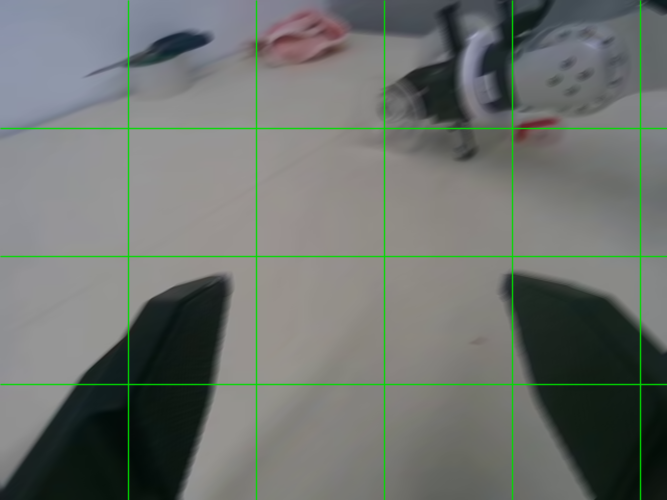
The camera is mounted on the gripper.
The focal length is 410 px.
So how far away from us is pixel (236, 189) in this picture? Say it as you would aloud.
Three hundred sixty-seven millimetres.

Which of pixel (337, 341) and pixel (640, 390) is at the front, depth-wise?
Pixel (640, 390).

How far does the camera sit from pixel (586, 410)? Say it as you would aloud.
Seventy-one millimetres.

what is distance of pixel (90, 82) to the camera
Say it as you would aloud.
Six hundred millimetres.

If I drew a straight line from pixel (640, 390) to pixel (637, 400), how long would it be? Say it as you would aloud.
Two millimetres.

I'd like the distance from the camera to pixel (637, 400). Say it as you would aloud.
Sixty millimetres.

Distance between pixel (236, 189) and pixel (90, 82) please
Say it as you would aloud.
Four hundred nine millimetres.

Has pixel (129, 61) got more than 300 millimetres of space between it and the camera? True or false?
True.

